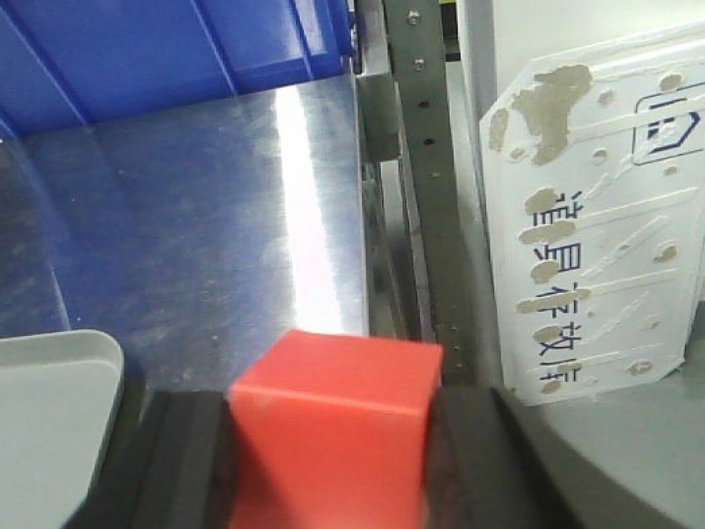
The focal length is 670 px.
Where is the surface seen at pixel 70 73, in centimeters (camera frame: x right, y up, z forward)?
(-22.0, 15.0, 52.3)

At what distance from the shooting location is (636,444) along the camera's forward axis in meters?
1.118

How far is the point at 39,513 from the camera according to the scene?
32.2 cm

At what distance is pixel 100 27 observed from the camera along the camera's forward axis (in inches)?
19.38

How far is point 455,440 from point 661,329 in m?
1.081

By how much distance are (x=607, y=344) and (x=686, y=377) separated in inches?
7.72

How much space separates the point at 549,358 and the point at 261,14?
0.780m

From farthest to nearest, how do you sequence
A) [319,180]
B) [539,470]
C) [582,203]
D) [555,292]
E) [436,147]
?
[555,292]
[582,203]
[436,147]
[319,180]
[539,470]

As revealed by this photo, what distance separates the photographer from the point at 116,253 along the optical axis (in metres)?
0.437

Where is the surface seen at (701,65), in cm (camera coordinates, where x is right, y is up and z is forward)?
(38.4, 22.0, 76.2)

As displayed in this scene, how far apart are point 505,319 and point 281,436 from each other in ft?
3.080

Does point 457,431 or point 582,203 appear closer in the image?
point 457,431

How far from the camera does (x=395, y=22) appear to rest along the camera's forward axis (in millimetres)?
638

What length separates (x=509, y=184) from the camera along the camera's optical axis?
2.761 feet

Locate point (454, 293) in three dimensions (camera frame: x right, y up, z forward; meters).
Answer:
(0.140, -0.040, 0.932)

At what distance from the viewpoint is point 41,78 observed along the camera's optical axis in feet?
1.716

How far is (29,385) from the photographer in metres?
0.371

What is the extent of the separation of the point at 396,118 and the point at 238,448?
1.601 feet

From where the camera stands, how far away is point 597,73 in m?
0.753

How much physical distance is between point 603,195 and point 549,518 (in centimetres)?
84.6

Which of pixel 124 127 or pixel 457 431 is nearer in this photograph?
pixel 457 431

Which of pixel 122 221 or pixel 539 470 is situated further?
pixel 122 221

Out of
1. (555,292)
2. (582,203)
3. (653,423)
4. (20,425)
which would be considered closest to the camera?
(20,425)
